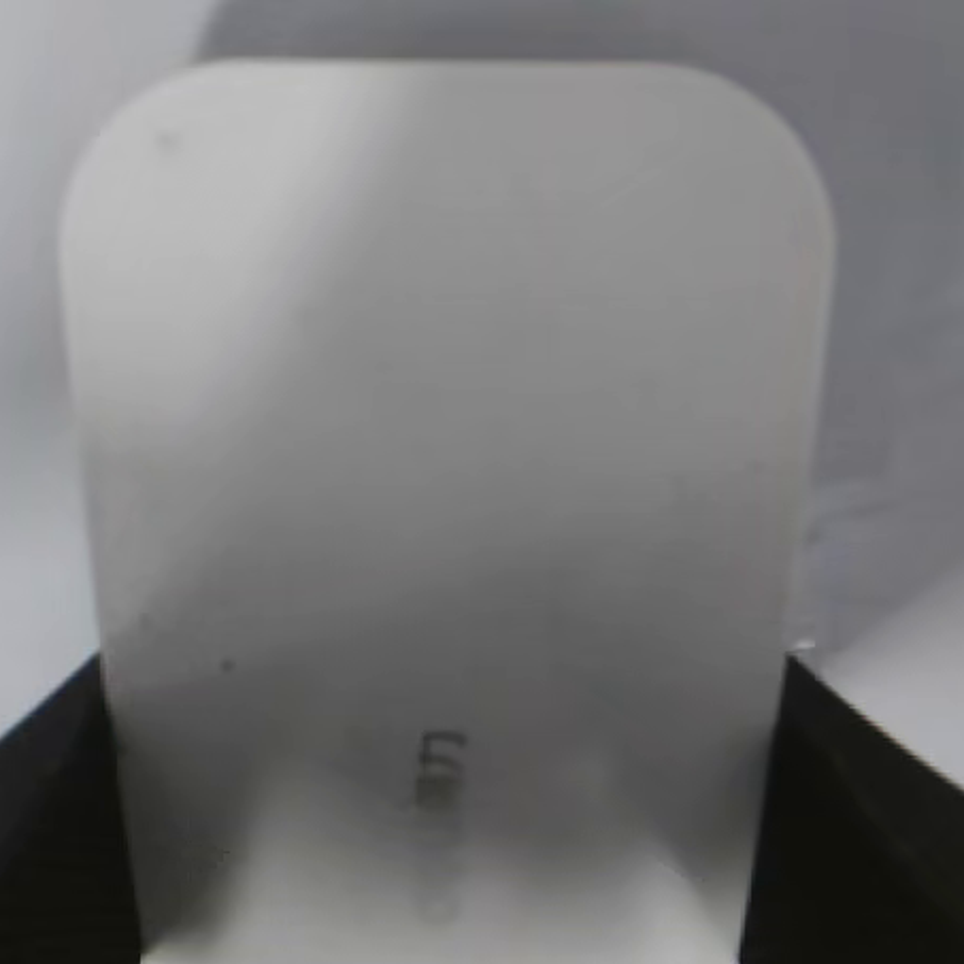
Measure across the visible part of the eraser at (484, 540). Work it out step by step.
True size ~ 6.0 cm
Endpoints: (92, 540), (799, 540)
Apparent size = 799 - 92 = 707 px
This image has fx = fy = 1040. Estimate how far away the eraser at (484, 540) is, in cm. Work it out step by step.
Distance = focal length * true size / apparent size = 1040 * 6.0 / 707 = 8.8 cm
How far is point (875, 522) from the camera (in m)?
0.140
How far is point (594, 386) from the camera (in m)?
0.083
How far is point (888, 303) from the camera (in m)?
0.128
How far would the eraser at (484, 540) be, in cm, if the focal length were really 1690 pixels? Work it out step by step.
Distance = focal length * true size / apparent size = 1690 * 6.0 / 707 = 14.3 cm
